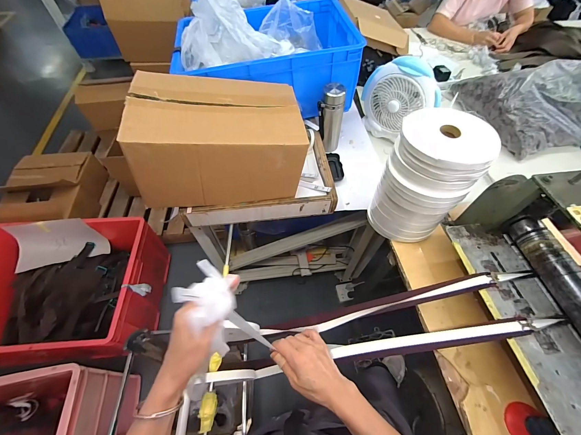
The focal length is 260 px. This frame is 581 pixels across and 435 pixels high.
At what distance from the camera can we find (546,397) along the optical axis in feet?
1.320

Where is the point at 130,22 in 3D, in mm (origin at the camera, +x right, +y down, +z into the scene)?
(-756, -925, 1224)

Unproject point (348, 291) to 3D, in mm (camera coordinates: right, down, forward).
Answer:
(305, 391, 1371)

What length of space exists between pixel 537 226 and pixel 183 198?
2.451 ft

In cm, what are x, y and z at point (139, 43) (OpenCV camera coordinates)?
(-75.0, -87.0, 128.6)

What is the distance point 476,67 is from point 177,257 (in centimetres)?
190.7

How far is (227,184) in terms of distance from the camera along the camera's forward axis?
60.2 centimetres

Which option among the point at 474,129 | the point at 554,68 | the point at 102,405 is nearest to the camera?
the point at 474,129

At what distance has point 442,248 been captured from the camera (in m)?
0.642

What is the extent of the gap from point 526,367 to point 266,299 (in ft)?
3.670

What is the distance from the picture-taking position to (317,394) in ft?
1.192

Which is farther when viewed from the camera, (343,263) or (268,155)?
(343,263)

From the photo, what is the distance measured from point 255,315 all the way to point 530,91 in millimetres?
1520

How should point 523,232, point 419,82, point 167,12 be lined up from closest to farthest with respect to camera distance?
point 523,232
point 419,82
point 167,12

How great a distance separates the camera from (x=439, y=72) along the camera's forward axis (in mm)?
1167

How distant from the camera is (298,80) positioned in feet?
2.386

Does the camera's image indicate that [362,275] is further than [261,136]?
Yes

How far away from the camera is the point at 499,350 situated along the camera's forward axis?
0.529 meters

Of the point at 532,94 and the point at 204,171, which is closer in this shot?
the point at 204,171

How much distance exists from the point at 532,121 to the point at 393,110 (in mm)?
500

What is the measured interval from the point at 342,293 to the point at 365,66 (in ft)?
3.568

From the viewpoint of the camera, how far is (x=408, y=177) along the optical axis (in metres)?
0.510

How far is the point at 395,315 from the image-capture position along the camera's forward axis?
1.182 m
